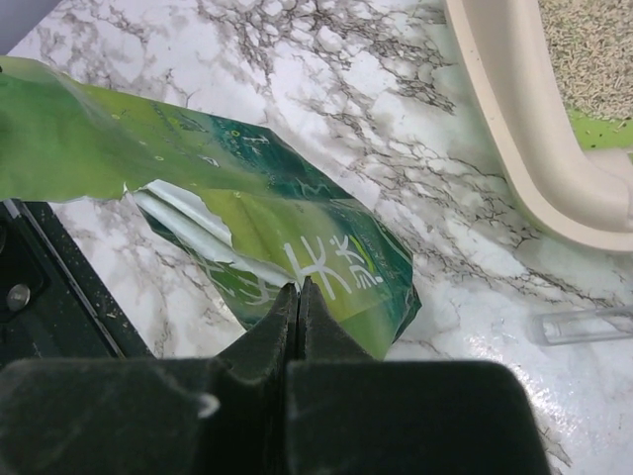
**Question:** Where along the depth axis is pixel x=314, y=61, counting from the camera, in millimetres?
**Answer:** ~430 mm

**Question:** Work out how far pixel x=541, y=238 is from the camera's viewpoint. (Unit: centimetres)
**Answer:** ~33.0 cm

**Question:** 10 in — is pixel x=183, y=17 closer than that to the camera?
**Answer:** Nope

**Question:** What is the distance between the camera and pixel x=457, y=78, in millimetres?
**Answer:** ~385 mm

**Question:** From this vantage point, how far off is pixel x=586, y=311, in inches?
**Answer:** ~12.1 in

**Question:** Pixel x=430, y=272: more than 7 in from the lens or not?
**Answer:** Yep

